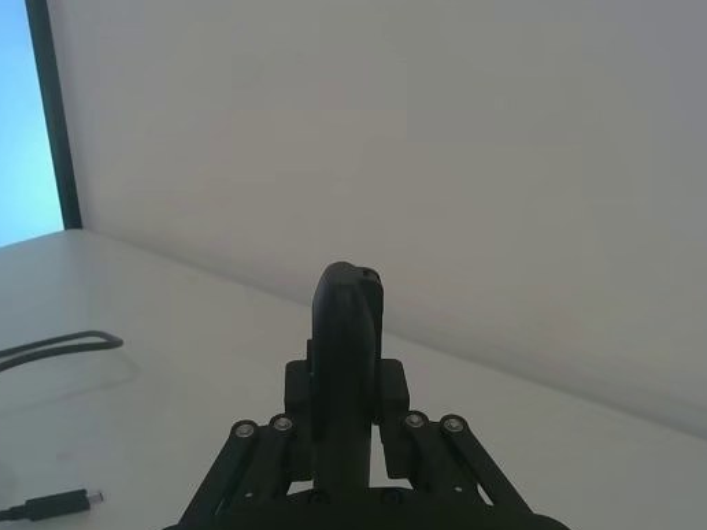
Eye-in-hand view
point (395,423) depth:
15.1 cm
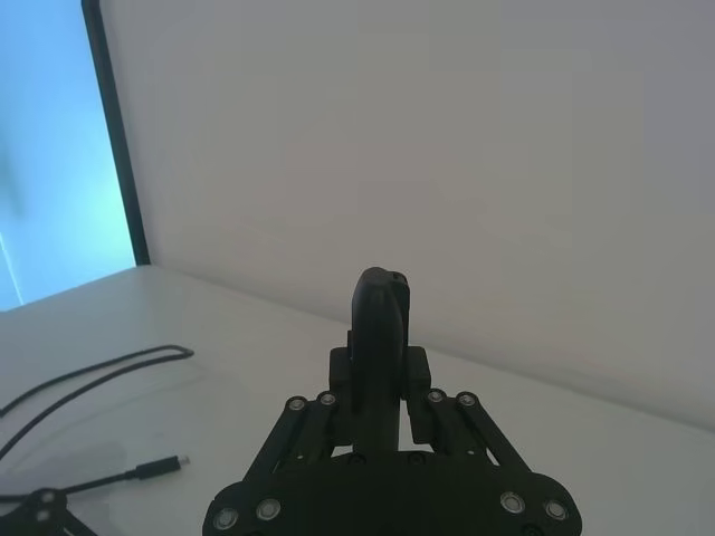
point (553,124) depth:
37.8 cm
